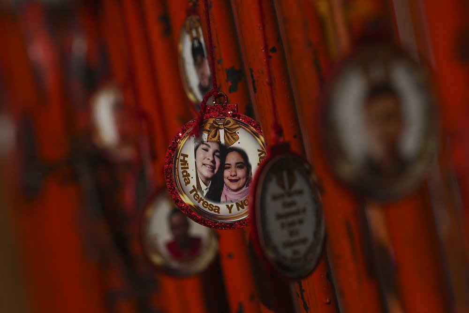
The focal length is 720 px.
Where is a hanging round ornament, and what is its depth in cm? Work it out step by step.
Pixel: (381, 122)
Opposite edges: (376, 43), (383, 200)
Size in the image = √((383 − 376)² + (200 − 43)²) = 157 px
True size ≈ 8.1 cm
Depth = focal length × true size ÷ size in the image = 720 × 8.1 ÷ 157 = 37.1 cm
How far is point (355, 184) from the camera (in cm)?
37.8
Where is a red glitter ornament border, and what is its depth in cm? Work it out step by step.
Pixel: (170, 162)
Opposite edges: (192, 219), (216, 104)
Size in the image = √((216 − 192)² + (219 − 104)²) = 117 px
True size ≈ 7.2 cm
Depth = focal length × true size ÷ size in the image = 720 × 7.2 ÷ 117 = 44.3 cm
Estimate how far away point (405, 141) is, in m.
0.375
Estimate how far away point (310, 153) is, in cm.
47.7
